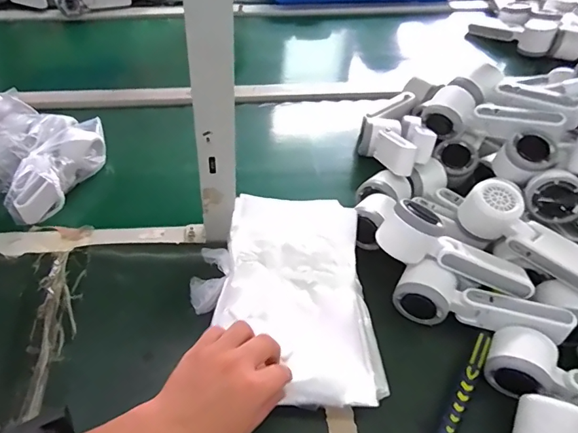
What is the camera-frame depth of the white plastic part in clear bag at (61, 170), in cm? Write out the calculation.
Opposite edges: (8, 211), (103, 131)
True size parallel to the image plane ≈ 18.0 cm
Size in the image = √((103 - 8)² + (211 - 131)²) = 124 px
Focal length ≈ 440 px
Distance = focal length × true size / size in the image = 440 × 18.0 / 124 = 63.9 cm
